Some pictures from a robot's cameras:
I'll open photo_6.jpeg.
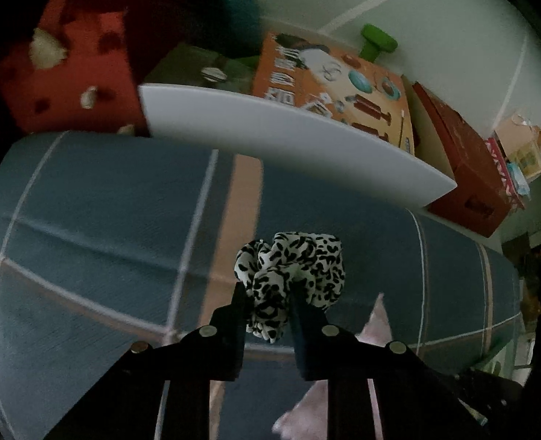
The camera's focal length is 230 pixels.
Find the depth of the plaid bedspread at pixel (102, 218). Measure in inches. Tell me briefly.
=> About 5.7 in.
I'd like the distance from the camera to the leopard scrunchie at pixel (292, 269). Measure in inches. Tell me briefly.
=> Around 4.4 in.
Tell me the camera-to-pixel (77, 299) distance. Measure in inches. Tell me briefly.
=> Roughly 4.5 in from the viewpoint.
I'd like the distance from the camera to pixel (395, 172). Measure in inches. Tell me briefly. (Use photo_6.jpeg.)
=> 9.3 in, roughly.
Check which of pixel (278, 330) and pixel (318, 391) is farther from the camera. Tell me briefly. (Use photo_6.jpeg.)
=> Probably pixel (318, 391).
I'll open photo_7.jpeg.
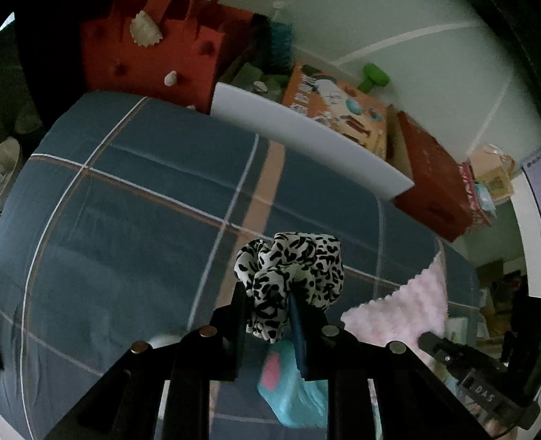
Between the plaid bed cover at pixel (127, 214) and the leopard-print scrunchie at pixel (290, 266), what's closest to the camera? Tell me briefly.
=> The leopard-print scrunchie is nearer the lens.
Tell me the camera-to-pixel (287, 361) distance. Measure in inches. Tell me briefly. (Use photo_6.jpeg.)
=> Maybe 5.6 in.
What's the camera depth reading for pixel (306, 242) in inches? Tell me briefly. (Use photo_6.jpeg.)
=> 5.2 in from the camera.
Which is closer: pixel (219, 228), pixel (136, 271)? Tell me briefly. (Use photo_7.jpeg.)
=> Pixel (136, 271).
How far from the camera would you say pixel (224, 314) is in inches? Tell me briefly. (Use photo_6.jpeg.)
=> 3.4 in.
